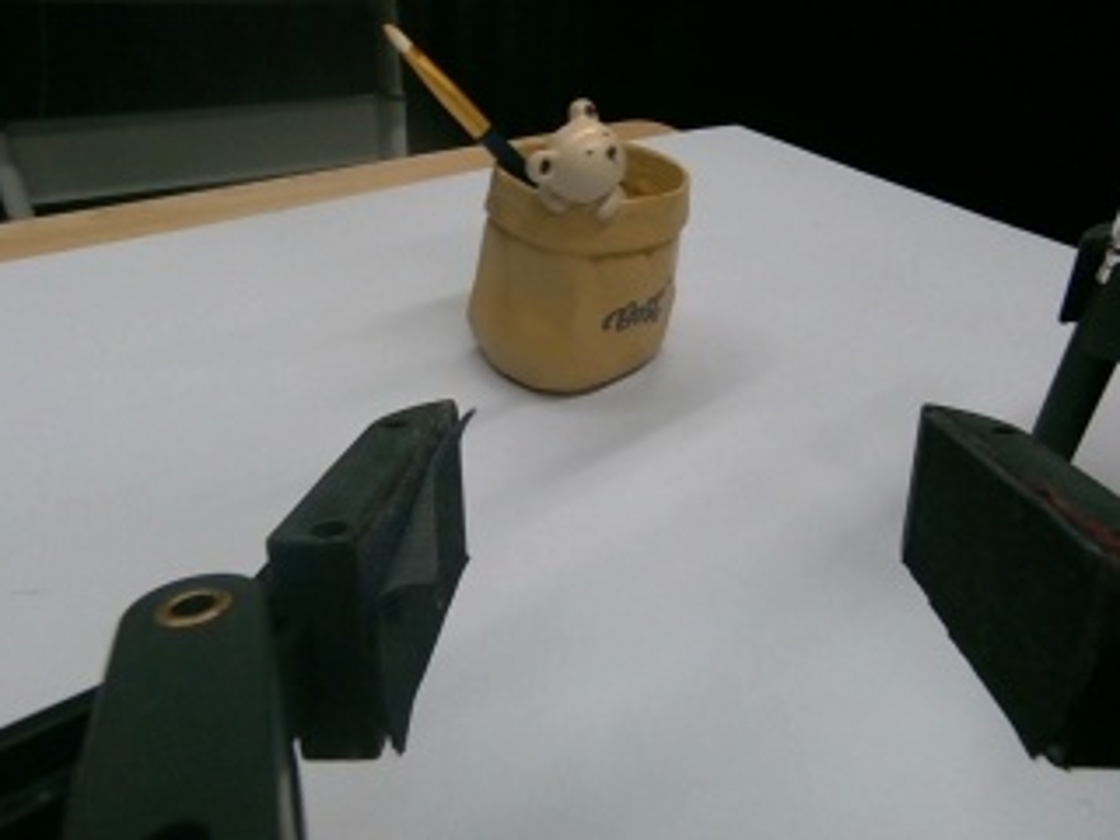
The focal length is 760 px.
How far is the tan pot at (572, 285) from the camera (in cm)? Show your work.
Real size ≈ 7.5 cm
Edges: (481, 250), (674, 281)
Apparent size = √((674 - 481)² + (281 - 250)²) = 195 px
Depth = focal length · real size / apparent size = 760 · 7.5 / 195 = 29.2 cm
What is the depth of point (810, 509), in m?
0.26
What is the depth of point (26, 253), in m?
0.36
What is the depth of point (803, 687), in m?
0.20
